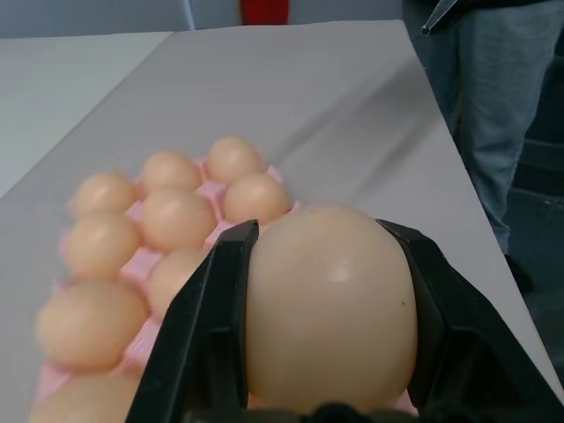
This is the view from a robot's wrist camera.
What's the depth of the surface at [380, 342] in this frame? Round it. 6 cm
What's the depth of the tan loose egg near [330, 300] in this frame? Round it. 6 cm
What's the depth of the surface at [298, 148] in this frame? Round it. 30 cm
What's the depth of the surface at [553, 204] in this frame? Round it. 106 cm
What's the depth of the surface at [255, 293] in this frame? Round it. 7 cm
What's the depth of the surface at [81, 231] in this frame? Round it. 18 cm
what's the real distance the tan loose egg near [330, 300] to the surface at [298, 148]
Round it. 25 cm
